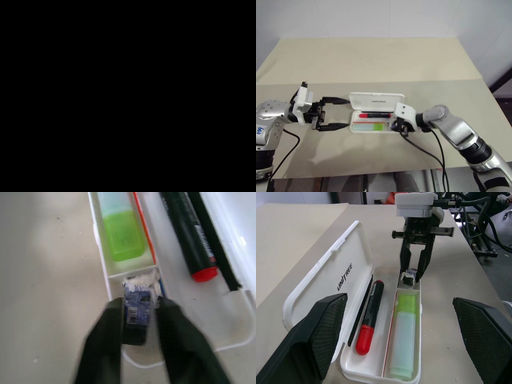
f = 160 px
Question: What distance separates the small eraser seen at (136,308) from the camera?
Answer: 9 cm

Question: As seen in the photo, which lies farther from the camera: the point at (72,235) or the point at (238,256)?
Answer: the point at (72,235)

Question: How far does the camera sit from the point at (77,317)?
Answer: 12 cm

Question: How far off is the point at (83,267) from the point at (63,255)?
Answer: 2 cm

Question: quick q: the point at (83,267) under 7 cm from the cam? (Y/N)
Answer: N

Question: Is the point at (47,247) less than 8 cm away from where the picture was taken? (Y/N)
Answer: N

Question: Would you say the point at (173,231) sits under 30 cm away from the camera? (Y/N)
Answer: Y

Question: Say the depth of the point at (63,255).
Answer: 14 cm

